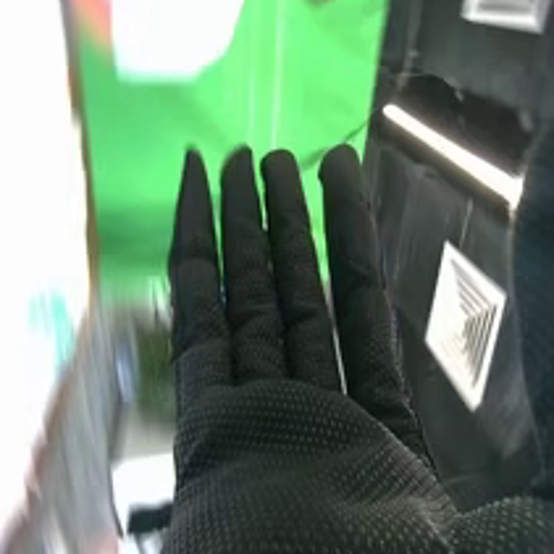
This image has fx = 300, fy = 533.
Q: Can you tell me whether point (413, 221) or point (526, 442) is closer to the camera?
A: point (526, 442)
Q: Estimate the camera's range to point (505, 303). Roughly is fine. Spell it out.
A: one hundred seventy-seven centimetres
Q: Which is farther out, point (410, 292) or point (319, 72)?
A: point (410, 292)
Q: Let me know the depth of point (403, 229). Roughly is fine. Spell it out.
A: two hundred forty-five centimetres
